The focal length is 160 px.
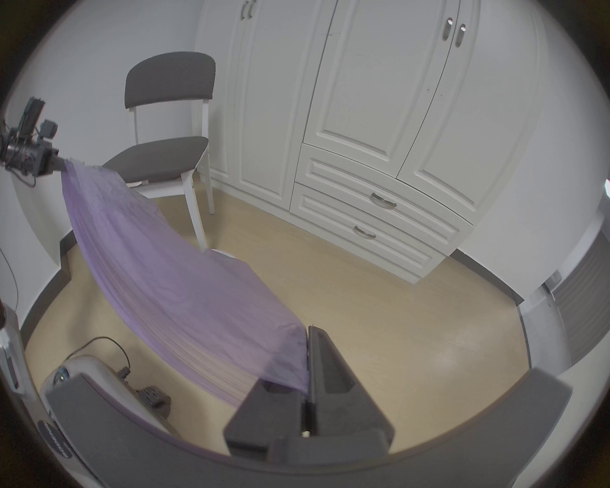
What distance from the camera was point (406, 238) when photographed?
663mm

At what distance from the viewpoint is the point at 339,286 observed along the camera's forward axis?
2.329 ft

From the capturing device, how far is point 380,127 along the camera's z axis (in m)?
0.468

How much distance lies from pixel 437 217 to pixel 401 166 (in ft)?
0.822

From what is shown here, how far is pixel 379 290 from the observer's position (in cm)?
73.4

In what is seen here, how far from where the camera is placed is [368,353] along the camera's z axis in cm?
51.7

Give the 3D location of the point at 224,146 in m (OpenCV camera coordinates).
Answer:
(-0.457, -0.553, 0.785)

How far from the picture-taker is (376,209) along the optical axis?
2.133ft

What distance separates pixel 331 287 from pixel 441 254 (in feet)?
1.753

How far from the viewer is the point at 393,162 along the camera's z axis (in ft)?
1.705

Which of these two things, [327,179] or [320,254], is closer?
[327,179]

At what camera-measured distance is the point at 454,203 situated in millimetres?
483

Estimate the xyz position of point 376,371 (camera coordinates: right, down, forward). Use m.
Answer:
(0.258, 0.457, 0.474)

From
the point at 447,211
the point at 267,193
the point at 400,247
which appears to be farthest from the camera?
the point at 267,193

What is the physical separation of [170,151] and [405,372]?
1139 millimetres

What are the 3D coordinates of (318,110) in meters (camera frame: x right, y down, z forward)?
(0.050, -0.505, 0.512)

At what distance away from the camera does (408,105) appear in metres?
0.381

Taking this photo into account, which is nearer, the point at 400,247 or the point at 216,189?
the point at 400,247

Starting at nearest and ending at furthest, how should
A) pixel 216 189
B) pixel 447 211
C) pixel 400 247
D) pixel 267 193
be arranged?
pixel 447 211, pixel 400 247, pixel 267 193, pixel 216 189

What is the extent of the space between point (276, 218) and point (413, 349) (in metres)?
0.953

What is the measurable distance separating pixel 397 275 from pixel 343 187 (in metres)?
0.551

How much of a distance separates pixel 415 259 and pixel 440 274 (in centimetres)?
46.9

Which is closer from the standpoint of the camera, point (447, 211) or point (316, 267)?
point (447, 211)
